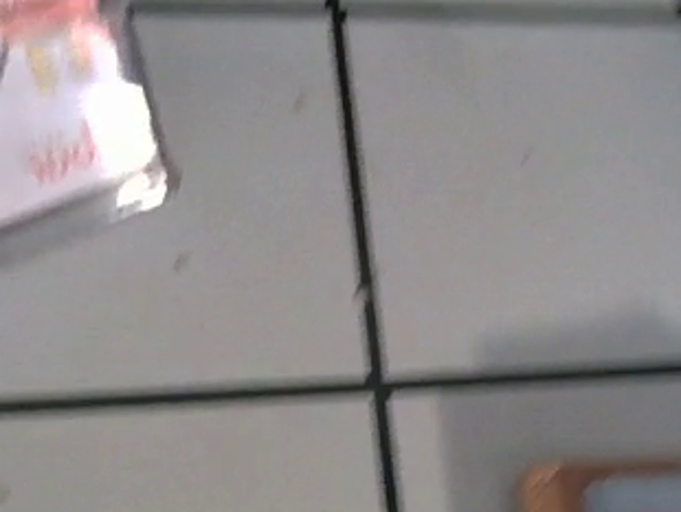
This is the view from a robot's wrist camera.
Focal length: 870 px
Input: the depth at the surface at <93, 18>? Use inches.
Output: 6.8 inches
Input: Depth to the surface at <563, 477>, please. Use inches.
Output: 7.3 inches
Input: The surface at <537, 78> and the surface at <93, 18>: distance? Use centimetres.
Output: 11.4 centimetres
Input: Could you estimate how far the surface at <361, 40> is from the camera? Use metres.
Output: 0.226 metres
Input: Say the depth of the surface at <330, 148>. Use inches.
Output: 8.4 inches
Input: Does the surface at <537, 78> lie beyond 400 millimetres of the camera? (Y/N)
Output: N
